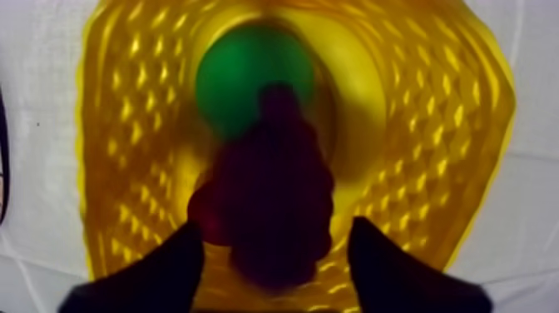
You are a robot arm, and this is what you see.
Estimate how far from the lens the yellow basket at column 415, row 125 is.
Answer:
It's roughly 17.4 cm from the lens.
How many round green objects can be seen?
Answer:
One
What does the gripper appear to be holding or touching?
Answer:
A dark, bumpy, grape-like bunch
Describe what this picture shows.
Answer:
A dark, bumpy bunch is seen between two black gripper fingers above a yellow container with a round green object in it, on a pale surface.
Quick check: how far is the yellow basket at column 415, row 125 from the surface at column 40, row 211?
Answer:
About 30.9 cm, straight-line.
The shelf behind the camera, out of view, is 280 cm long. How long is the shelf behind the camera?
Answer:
280 cm
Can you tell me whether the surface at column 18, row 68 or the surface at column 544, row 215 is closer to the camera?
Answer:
Pretty sure it's the surface at column 18, row 68.
